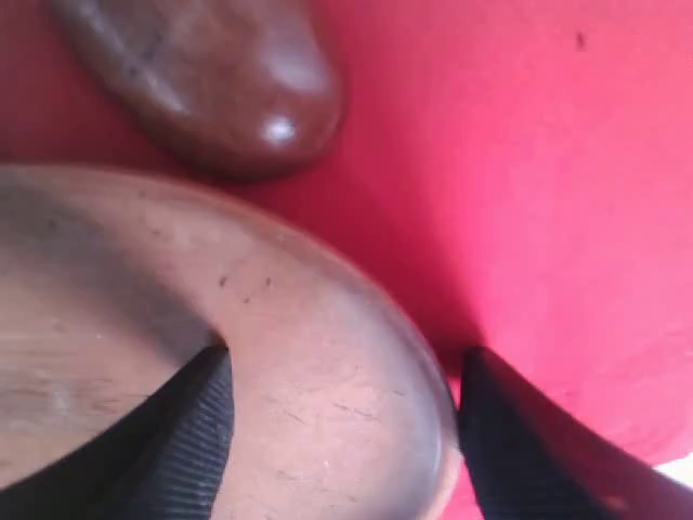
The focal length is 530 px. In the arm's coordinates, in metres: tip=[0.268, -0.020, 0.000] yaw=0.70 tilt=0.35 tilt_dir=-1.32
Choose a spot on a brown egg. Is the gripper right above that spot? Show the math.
Brown egg: pixel (232, 83)
Where the gripper would land: (351, 388)
Error right in the picture ≈ -0.021 m
Error up in the picture ≈ 0.068 m
Picture right, in the arm's axes = (cos(yaw), sin(yaw)) = (cos(0.70), sin(0.70)) = (0.765, 0.644)
Picture up, in the arm's axes = (-sin(yaw), cos(yaw)) = (-0.644, 0.765)
Move = error right × picture right + error up × picture up = -0.021 × (0.765, 0.644) + 0.068 × (-0.644, 0.765) = (-0.060, 0.038) m
Goal = tip + move = (0.268, -0.020) + (-0.060, 0.038) = (0.208, 0.018) m
Distance to move = √((-0.060)² + 0.038²) = 0.071 m
Lined up (within 0.02 m)? 0.071 ≥ 0.02, so no
